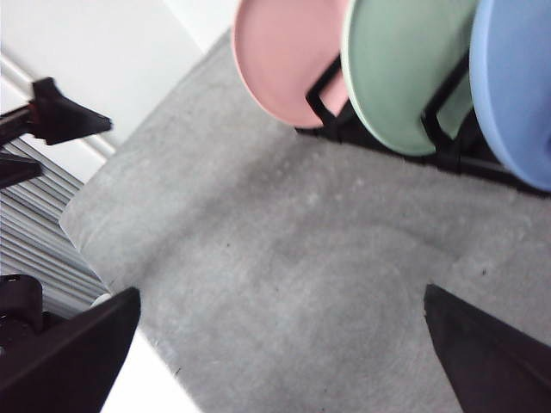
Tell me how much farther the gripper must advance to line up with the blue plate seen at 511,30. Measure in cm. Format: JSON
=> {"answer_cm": 18}
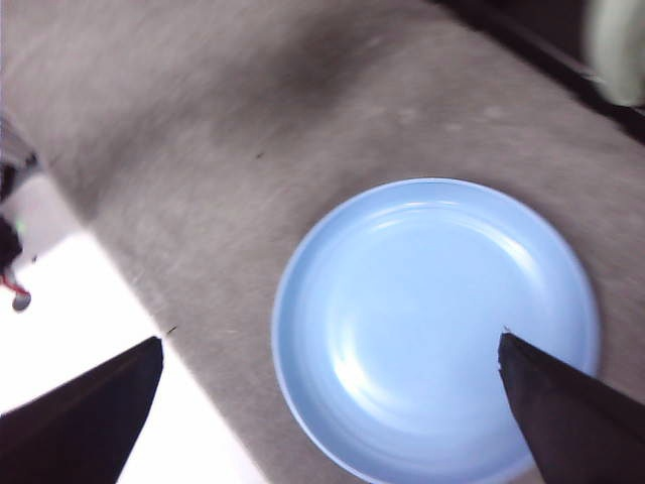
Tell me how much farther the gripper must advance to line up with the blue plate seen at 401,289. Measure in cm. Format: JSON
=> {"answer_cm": 18}
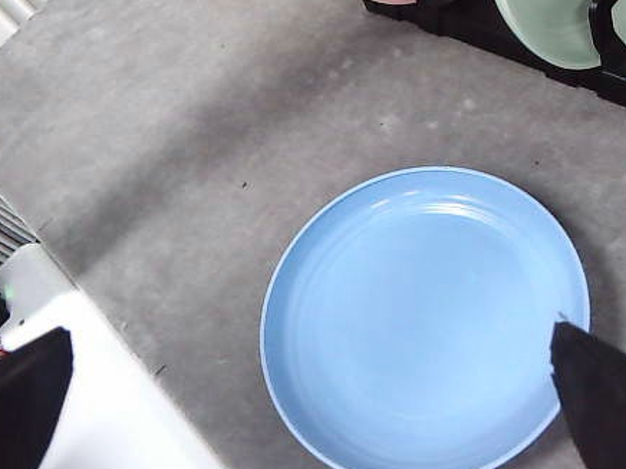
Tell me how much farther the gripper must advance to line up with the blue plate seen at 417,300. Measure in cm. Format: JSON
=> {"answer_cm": 25}
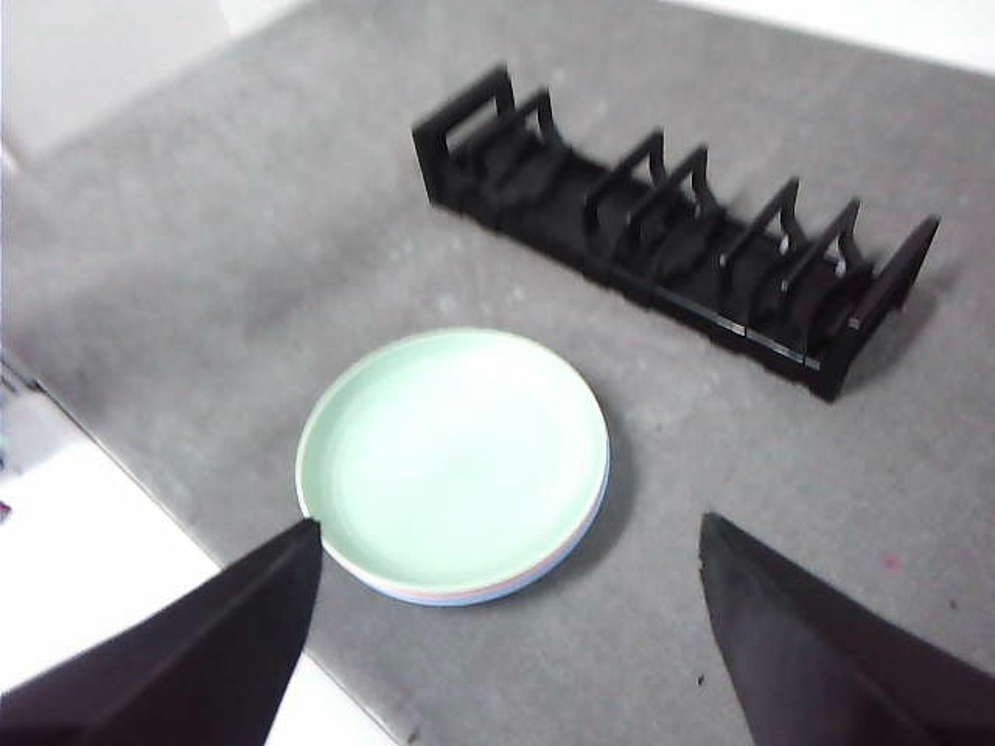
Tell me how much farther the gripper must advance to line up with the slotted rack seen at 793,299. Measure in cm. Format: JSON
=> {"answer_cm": 35}
